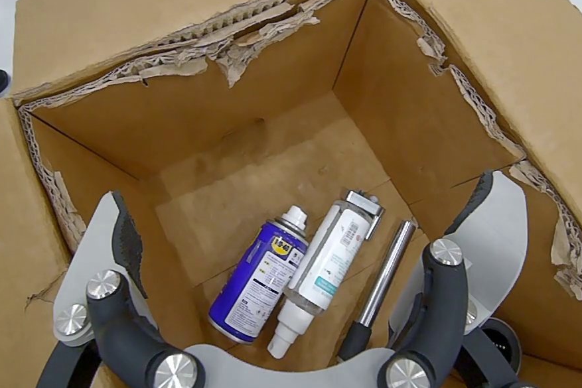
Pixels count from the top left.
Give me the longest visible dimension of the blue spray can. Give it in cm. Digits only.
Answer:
11.2
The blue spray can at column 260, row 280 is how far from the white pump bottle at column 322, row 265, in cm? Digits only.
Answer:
5.1
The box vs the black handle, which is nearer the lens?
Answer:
box
